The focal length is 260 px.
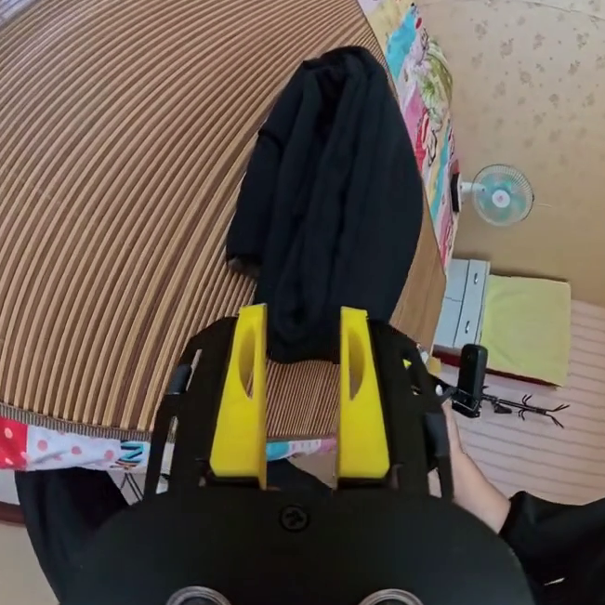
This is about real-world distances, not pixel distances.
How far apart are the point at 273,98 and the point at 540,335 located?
2.851 m

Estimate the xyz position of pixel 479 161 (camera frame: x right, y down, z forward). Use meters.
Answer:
(1.148, -0.943, 1.341)

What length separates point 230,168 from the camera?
0.233m

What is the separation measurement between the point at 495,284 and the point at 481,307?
1.212ft

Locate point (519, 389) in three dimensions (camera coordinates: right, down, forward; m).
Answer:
(2.155, 0.844, 1.965)

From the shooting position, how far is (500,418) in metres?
2.034

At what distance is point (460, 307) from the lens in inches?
87.28

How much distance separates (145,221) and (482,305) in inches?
104.43

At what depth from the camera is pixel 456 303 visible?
224.2cm

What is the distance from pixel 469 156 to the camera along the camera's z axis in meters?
1.344

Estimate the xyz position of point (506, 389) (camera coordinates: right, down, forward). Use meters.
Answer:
(2.034, 0.850, 2.041)

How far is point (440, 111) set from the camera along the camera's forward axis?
837 mm

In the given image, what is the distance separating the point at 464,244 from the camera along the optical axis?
219.9 centimetres

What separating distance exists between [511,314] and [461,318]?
561 millimetres

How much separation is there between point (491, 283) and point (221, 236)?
9.279 feet

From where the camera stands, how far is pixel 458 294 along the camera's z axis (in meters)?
2.259

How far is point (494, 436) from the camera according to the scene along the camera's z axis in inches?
79.54
